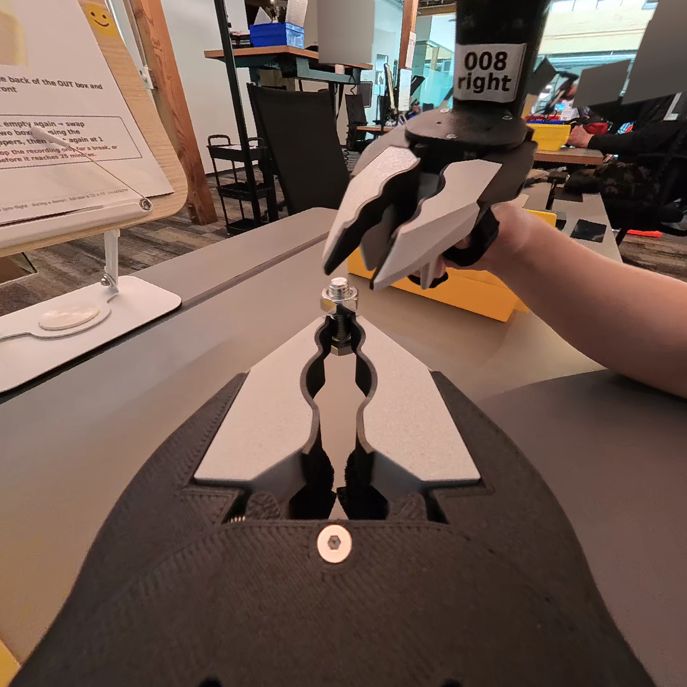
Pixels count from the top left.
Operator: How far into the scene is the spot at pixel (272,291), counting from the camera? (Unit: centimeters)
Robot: Approximately 45.8 cm
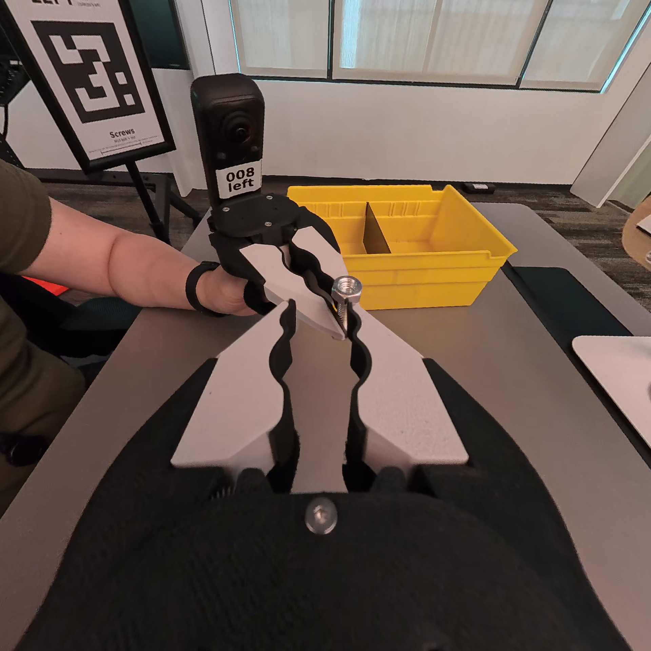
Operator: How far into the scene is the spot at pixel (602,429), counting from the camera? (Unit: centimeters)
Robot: Approximately 28.8 cm
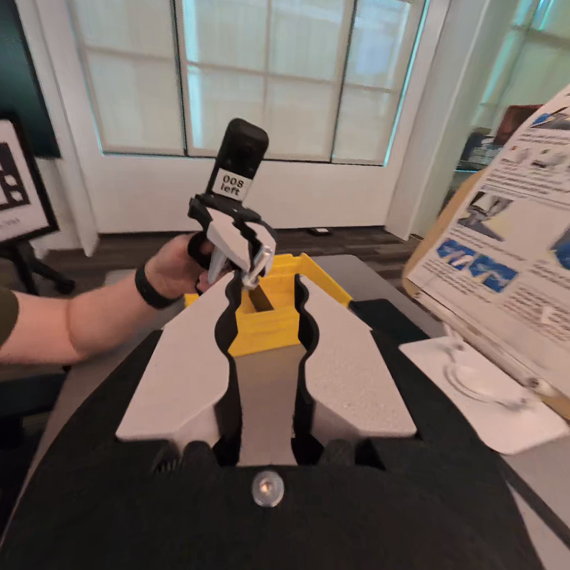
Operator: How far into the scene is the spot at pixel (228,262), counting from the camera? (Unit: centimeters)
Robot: Approximately 27.5 cm
